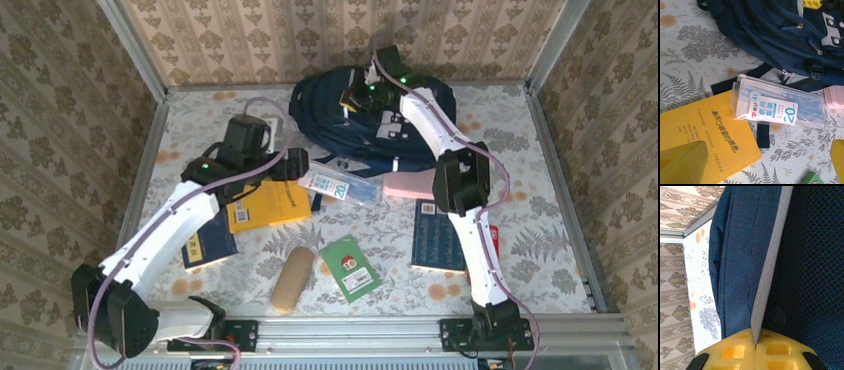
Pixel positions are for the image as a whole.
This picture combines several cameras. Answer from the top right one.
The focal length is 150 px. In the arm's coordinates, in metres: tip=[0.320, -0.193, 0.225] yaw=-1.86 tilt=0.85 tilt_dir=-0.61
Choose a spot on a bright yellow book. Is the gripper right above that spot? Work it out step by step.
Bright yellow book: pixel (700, 132)
Where the gripper would land: (734, 146)
Error right in the picture: about -0.058 m
Error up in the picture: about 0.022 m
Picture right, in the arm's axes = (cos(yaw), sin(yaw)) = (cos(-1.86), sin(-1.86)) = (-0.285, -0.958)
Picture up, in the arm's axes = (-sin(yaw), cos(yaw)) = (0.958, -0.285)
Move = error right * picture right + error up * picture up = -0.058 * (-0.285, -0.958) + 0.022 * (0.958, -0.285) = (0.038, 0.049) m
Target = tip + move = (0.320, -0.193) + (0.038, 0.049) = (0.358, -0.144) m
Length of the move = sqrt(0.038^2 + 0.049^2) = 0.062 m
Lined up (within 0.02 m)? 0.062 >= 0.02, so no
